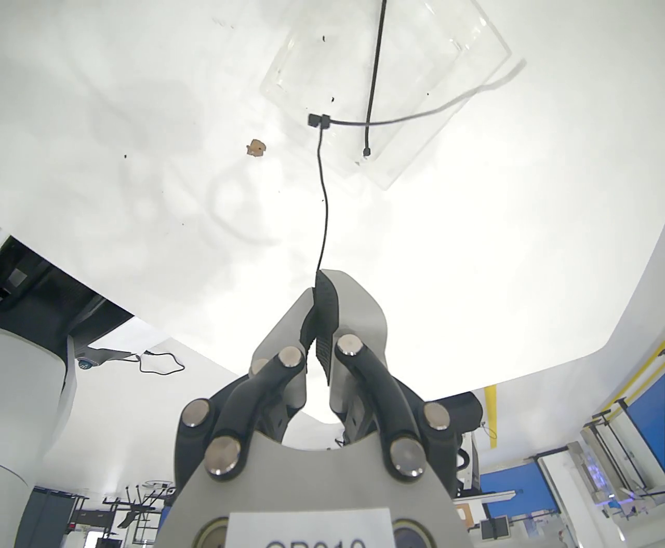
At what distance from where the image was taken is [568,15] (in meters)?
0.136

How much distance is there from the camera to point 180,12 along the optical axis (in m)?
0.131

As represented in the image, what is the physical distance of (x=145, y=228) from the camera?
8.65 inches

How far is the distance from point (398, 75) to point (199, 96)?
0.132 metres

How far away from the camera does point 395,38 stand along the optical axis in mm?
147

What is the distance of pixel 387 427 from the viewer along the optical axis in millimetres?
61

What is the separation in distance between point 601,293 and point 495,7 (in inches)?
15.08

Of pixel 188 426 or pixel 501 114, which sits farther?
pixel 501 114

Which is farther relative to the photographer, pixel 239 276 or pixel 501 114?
pixel 239 276

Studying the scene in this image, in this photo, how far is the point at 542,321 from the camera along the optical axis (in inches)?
14.11

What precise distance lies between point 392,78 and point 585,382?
10.654 feet

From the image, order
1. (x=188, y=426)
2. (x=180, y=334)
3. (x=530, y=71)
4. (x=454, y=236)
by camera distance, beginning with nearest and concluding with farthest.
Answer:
(x=188, y=426)
(x=530, y=71)
(x=454, y=236)
(x=180, y=334)

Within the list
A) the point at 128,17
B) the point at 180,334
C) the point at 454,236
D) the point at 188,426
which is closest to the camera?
the point at 188,426

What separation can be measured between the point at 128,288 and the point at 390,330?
0.318m

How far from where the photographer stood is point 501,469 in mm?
3741

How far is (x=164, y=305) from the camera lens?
28.1cm

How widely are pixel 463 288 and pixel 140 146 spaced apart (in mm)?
344

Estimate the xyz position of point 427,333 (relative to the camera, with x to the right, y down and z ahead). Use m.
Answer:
(0.140, 0.094, 0.359)

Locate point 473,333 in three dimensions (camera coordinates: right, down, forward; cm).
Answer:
(21.1, 9.7, 36.8)

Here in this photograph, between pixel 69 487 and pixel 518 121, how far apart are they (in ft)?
20.662

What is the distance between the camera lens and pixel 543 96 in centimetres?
17.0

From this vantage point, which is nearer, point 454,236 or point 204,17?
point 204,17

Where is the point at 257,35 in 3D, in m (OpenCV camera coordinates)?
(-0.043, -0.139, 0.142)
